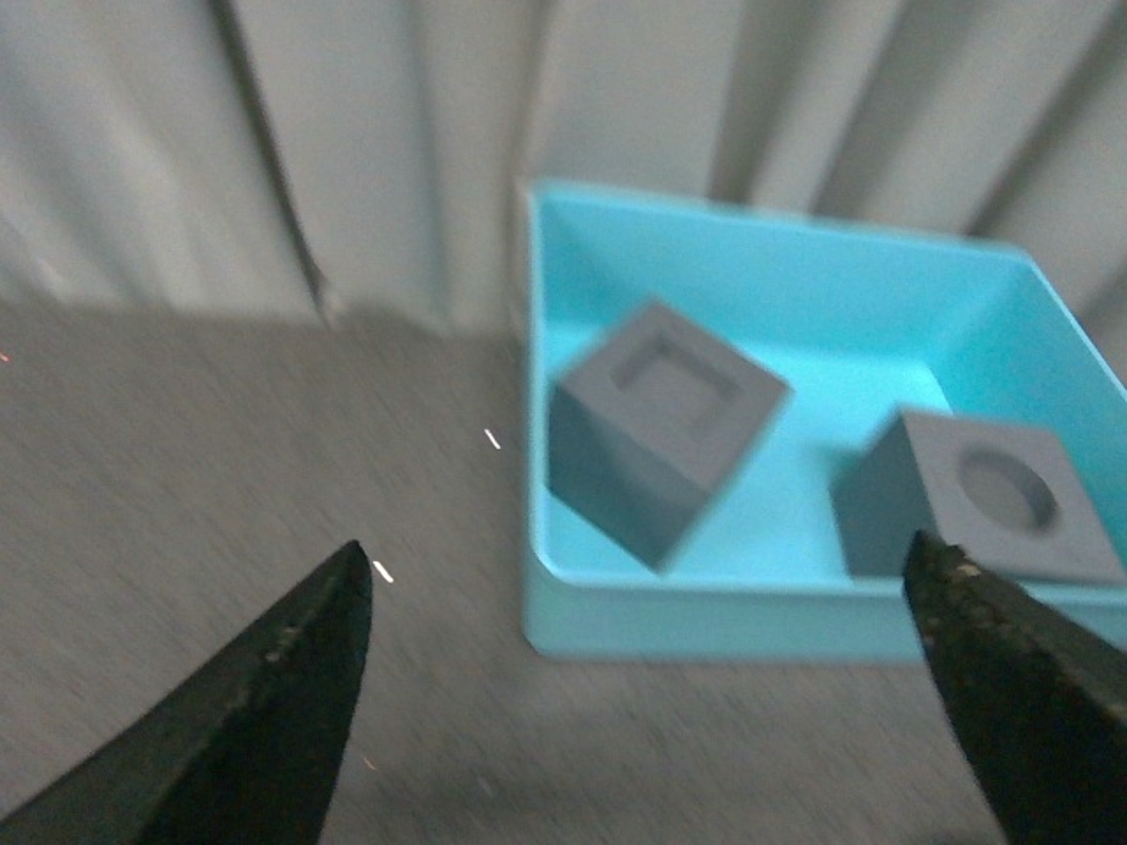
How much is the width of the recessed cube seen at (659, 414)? 8.7 centimetres
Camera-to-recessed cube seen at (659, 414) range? 32.8 centimetres
